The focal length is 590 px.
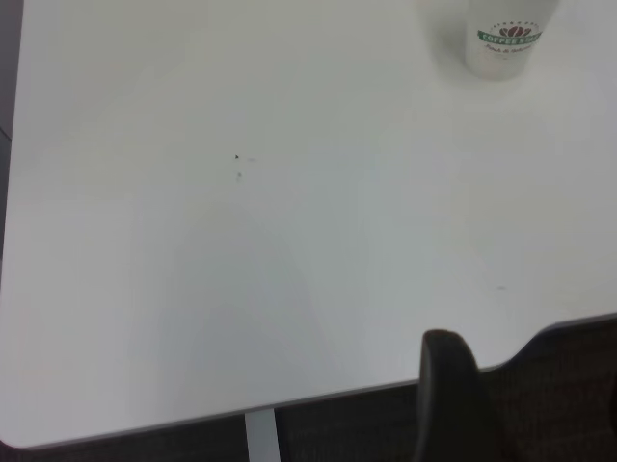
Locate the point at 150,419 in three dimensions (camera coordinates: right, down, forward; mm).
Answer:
(-128, 142, 466)

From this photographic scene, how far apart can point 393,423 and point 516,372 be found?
1.003 ft

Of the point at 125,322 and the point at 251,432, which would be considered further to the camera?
the point at 251,432

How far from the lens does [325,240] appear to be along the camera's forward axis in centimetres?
52.4

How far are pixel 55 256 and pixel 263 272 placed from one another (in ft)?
0.620

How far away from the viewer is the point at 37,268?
1.737 feet

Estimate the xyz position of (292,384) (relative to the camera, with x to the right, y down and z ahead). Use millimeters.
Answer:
(-18, 117, 471)

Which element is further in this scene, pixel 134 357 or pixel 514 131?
pixel 514 131

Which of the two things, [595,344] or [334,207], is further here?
[595,344]

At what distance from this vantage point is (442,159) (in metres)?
0.553

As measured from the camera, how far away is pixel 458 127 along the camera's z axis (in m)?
0.568

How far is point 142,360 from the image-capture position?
0.487 metres

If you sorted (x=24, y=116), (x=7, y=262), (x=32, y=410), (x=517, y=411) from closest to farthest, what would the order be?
(x=32, y=410) < (x=7, y=262) < (x=24, y=116) < (x=517, y=411)

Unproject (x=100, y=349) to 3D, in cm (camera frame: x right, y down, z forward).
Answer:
(-17.7, 9.3, 49.3)

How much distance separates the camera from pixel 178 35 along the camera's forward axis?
2.102 feet

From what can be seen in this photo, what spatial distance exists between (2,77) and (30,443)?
774 millimetres

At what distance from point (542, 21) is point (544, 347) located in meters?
1.045

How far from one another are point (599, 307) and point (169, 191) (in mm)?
387

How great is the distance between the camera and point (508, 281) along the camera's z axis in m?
0.497

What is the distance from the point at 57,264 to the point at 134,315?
3.56 inches

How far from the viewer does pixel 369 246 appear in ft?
1.703

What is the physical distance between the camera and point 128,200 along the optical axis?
0.554 meters

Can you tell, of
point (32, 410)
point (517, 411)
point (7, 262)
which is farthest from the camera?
point (517, 411)
